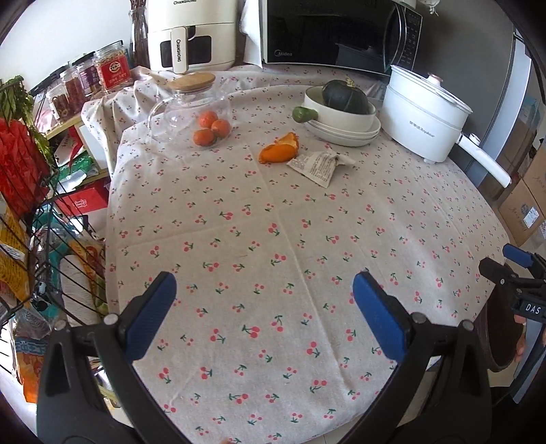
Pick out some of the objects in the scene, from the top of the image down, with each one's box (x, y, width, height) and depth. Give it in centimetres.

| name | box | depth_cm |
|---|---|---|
| glass pitcher | [147, 72, 85, 77] | 32.6 |
| dark green pumpkin | [322, 77, 46, 37] | 32.8 |
| white bowl | [303, 86, 73, 47] | 32.9 |
| orange tomato | [198, 111, 20, 17] | 34.9 |
| white bowl | [308, 116, 73, 23] | 35.3 |
| orange tomato | [211, 119, 20, 20] | 37.1 |
| white bowl | [304, 122, 74, 25] | 35.1 |
| orange tomato | [193, 128, 23, 19] | 35.0 |
| orange pumpkin piece | [259, 132, 40, 31] | 33.2 |
| crumpled paper packet | [287, 150, 69, 38] | 31.3 |

